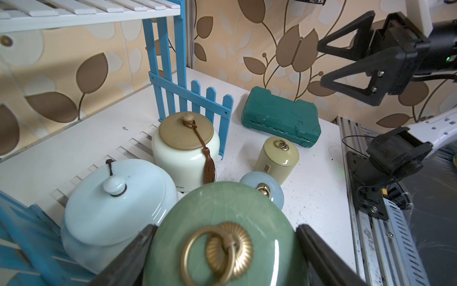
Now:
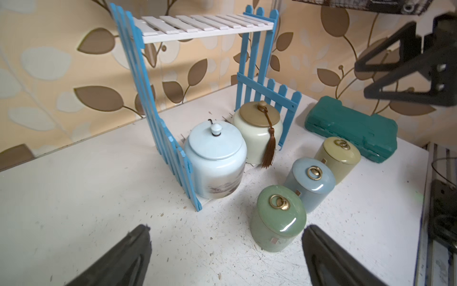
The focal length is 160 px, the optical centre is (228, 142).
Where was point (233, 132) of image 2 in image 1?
[150, 176]
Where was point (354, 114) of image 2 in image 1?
[283, 103]
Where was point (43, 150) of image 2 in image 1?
out of view
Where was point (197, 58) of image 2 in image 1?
[86, 54]
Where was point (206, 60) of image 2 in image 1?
[102, 55]
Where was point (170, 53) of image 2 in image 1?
[25, 49]
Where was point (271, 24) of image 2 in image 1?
[178, 7]
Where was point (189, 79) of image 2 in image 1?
[80, 84]
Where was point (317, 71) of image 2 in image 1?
[244, 59]
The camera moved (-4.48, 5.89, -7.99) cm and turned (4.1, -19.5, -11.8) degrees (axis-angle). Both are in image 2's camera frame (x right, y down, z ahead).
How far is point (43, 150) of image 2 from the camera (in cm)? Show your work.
Match in image 1: out of view, so can't triangulate
Depth ≈ 41.7 cm
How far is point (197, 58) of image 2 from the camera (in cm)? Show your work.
Match in image 1: (86, 54)
Lens distortion: small, but non-square pixels can throw off triangulation
Depth ≈ 60.4 cm
